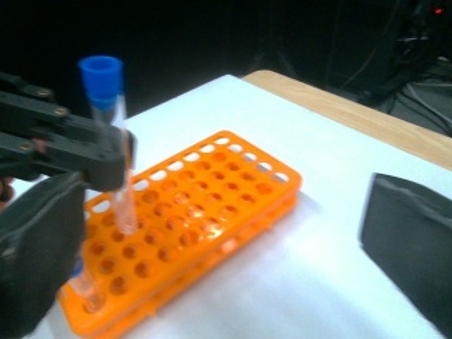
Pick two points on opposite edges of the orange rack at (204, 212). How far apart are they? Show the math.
Real span ≈ 24.2 cm
Edges: (59, 303), (264, 151)
Span in the image = √((264 - 59)² + (303 - 151)²) = 255 px
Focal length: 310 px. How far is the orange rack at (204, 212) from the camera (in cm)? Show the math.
Depth = focal length × real span / span in the image = 310 × 24.2 / 255 = 29.4 cm
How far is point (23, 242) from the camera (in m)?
0.063
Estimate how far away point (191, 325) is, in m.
0.257
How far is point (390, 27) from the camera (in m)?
1.234
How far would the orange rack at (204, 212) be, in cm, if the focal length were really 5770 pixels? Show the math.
Depth = focal length × real span / span in the image = 5770 × 24.2 / 255 = 547.6 cm
